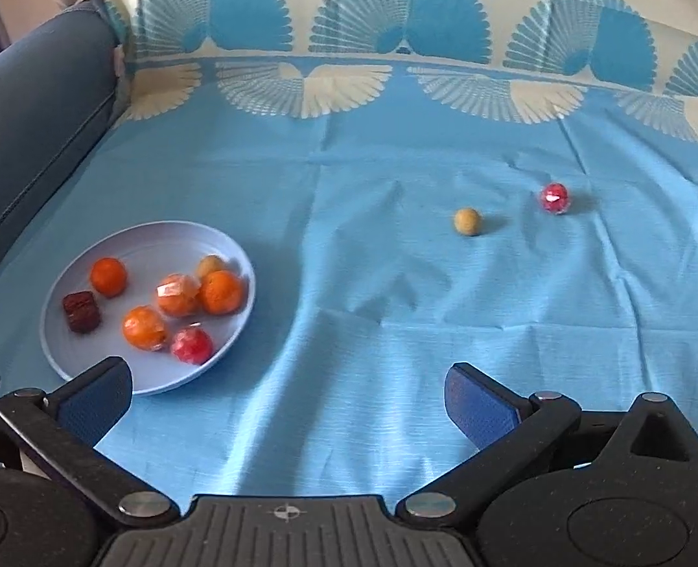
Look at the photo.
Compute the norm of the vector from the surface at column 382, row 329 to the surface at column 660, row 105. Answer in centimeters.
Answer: 58 cm
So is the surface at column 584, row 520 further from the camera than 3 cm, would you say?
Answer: yes
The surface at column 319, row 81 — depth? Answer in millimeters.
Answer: 659 mm
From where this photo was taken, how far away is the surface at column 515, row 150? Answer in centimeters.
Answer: 54 cm
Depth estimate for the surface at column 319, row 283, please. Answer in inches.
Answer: 17 in
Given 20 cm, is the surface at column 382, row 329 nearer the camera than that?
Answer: no
